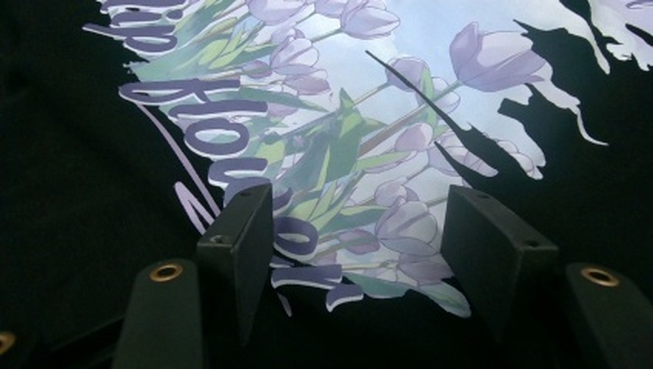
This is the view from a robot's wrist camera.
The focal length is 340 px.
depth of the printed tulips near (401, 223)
0.098 metres

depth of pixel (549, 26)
0.126 metres

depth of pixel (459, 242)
0.087 metres

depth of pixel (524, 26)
0.125 metres

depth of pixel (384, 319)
0.089 metres

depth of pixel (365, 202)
0.101 metres

